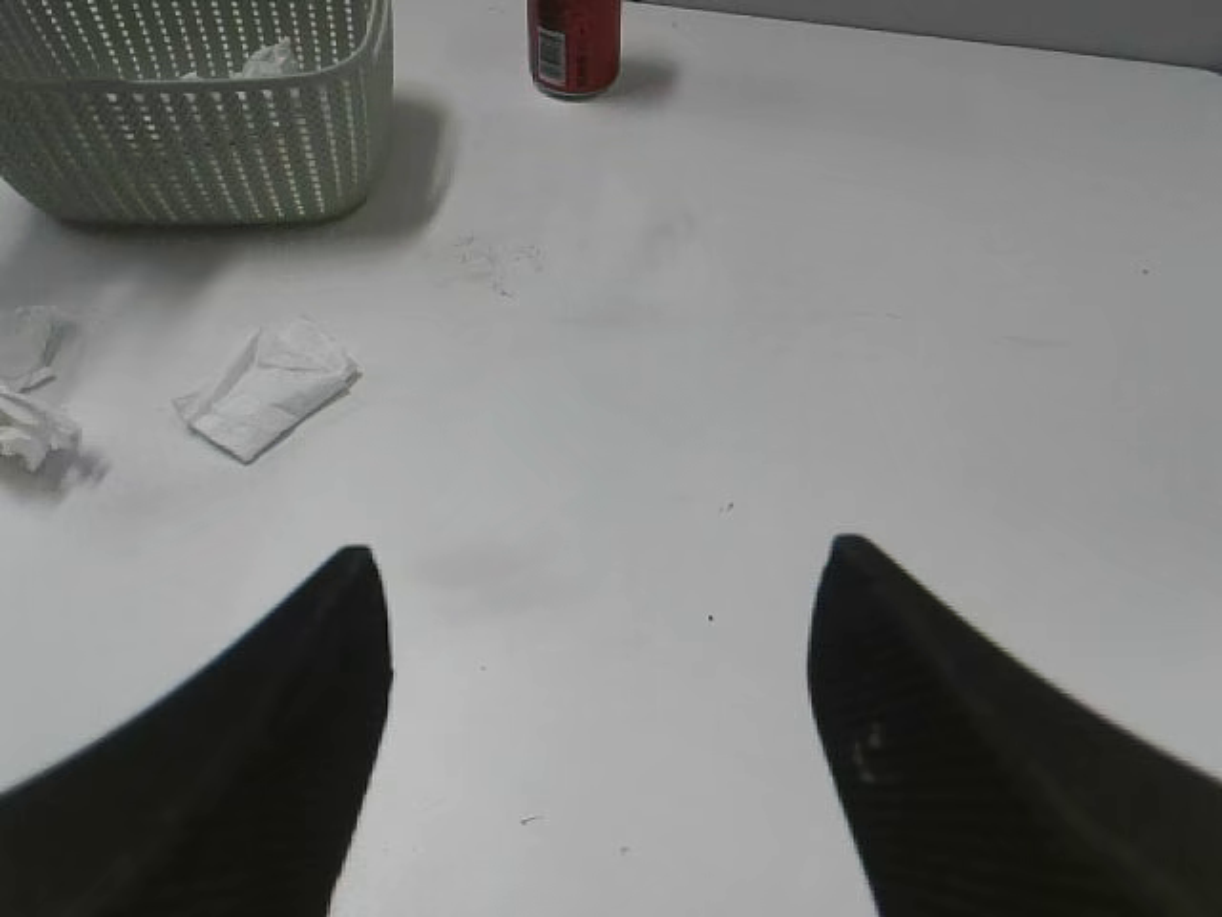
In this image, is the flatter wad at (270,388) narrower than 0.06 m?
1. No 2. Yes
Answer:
2. Yes
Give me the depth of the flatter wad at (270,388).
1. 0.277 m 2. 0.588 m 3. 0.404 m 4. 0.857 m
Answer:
3. 0.404 m
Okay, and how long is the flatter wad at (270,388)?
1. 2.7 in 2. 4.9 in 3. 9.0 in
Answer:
1. 2.7 in
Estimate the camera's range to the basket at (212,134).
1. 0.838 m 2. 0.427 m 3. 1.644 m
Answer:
2. 0.427 m
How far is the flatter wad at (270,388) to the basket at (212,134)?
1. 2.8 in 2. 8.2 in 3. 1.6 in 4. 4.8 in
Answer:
4. 4.8 in
